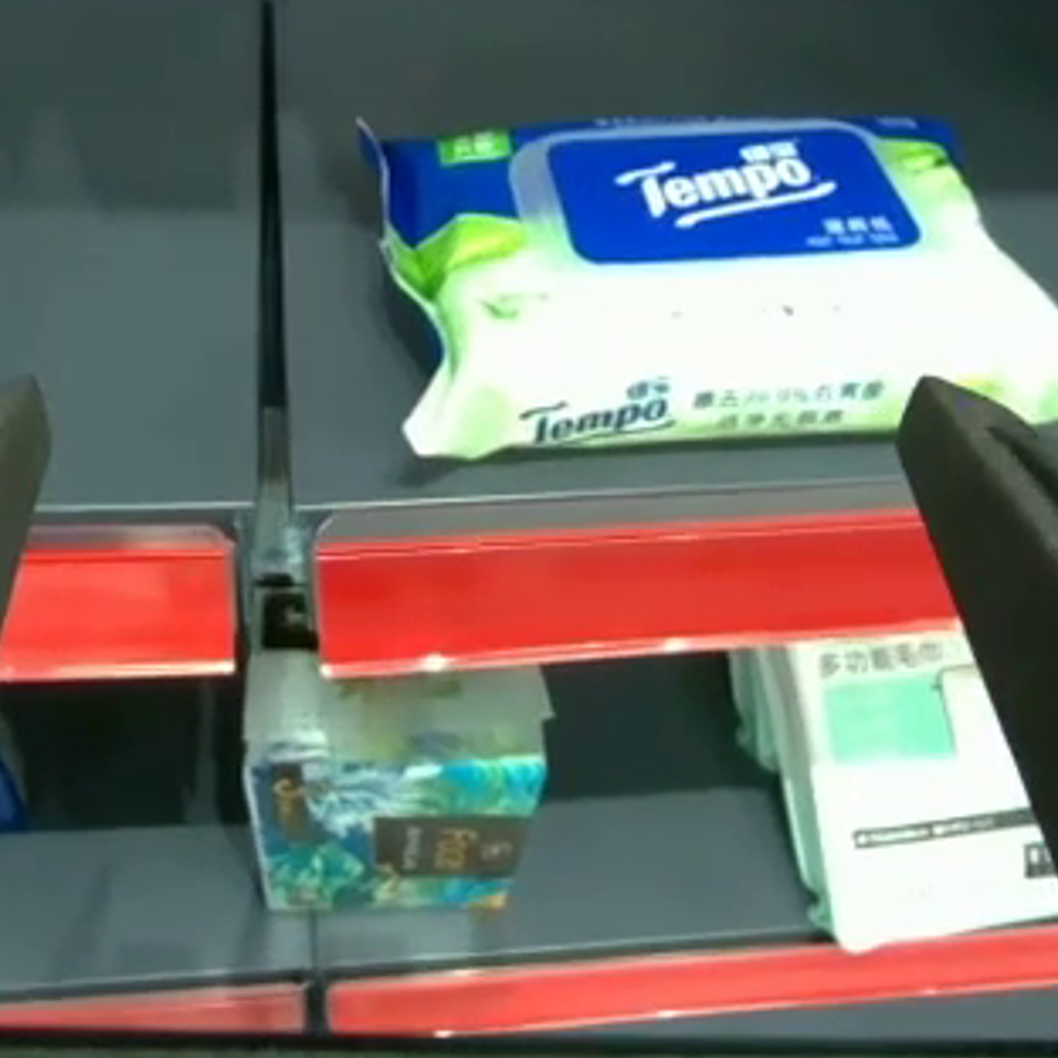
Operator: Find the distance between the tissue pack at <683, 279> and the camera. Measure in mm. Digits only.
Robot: 288
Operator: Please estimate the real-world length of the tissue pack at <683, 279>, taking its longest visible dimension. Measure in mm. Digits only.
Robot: 165
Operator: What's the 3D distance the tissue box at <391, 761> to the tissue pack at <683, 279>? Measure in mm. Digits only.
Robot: 270
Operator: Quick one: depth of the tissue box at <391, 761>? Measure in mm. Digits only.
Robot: 476
